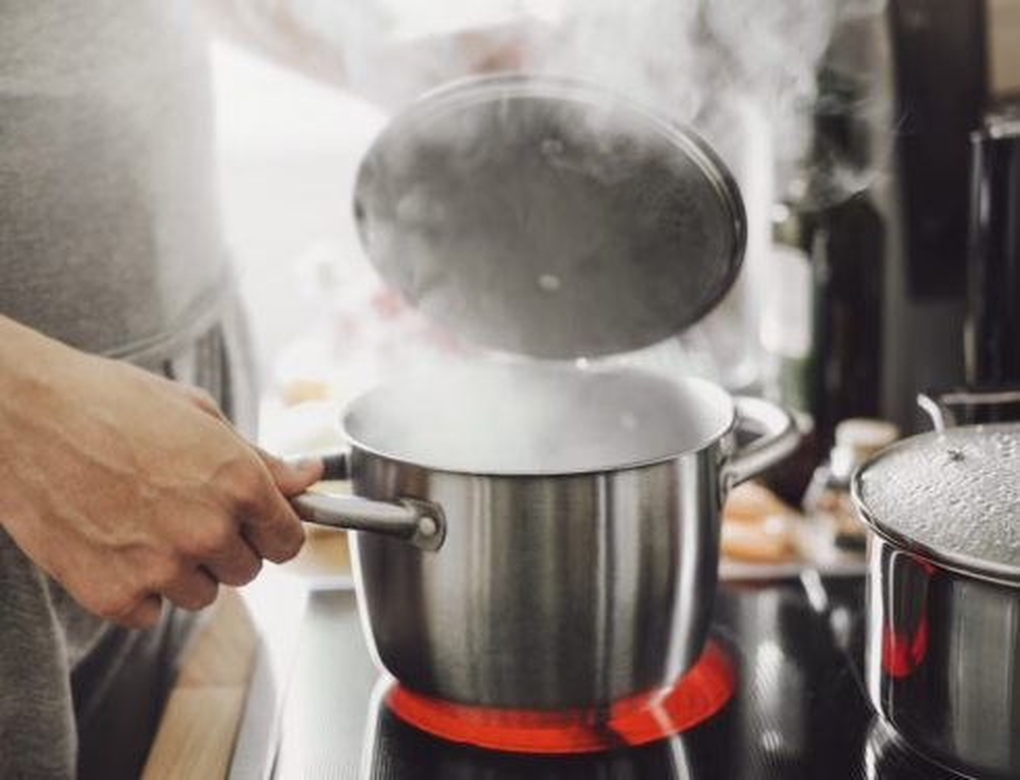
Relative to the camera, the stainless steel pot at <544, 529> sits at a depth of 0.74 m.
Relative to the camera, the red heat ring at <577, 724> sits at a depth of 0.79 m.
Relative to the camera, the pot lid at <548, 217> sits at a depth of 0.93 m.
Relative to the camera, the pot rim at <538, 473> sits at a depth of 0.73 m.
Relative to the camera, pixel <910, 248> sits at a depth of 1.13 m.
